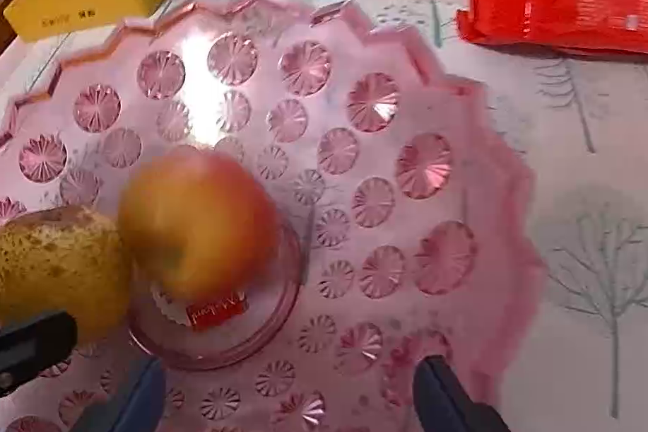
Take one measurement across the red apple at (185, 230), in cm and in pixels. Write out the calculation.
True size ≈ 6.1 cm
Edges: (136, 261), (260, 184)
Apparent size = sqrt((260 - 136)^2 + (261 - 184)^2) = 146 px
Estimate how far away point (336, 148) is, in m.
0.208
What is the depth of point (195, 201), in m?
0.162
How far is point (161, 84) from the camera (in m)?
0.232
